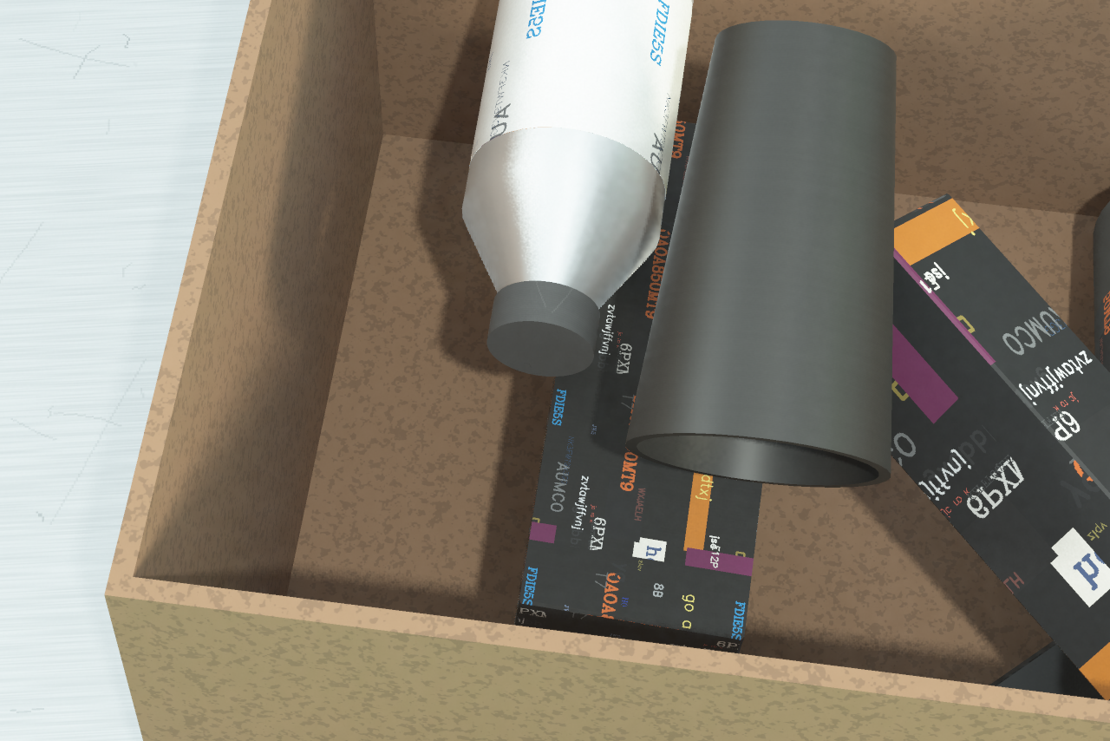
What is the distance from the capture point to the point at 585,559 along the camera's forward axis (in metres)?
0.83

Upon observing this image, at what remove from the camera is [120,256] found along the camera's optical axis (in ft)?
3.32

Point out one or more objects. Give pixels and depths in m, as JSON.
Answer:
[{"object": "cup", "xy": [780, 268], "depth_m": 0.755}]

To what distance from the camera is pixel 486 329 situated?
0.99 meters

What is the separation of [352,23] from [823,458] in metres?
0.23

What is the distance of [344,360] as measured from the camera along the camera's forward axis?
98.7 cm

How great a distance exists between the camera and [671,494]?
2.767ft

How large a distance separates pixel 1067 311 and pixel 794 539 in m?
0.13

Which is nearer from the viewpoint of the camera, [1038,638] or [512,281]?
[512,281]

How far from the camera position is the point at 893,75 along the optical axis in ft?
2.58

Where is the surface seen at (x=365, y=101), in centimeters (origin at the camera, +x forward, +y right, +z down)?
(98.3, -6.2, -8.8)

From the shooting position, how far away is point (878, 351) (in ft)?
2.51

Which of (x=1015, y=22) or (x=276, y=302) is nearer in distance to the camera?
(x=276, y=302)

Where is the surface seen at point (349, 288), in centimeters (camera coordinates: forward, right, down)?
(99.7, -6.8, -2.7)

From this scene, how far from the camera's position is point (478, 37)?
0.98 meters

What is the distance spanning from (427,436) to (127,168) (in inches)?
5.91

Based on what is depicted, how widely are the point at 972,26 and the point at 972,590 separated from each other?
17.6 cm
